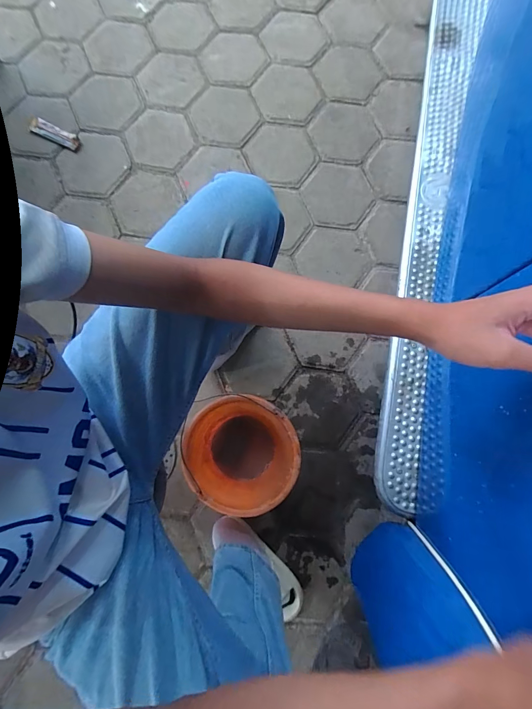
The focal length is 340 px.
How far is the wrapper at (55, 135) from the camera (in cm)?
101.8
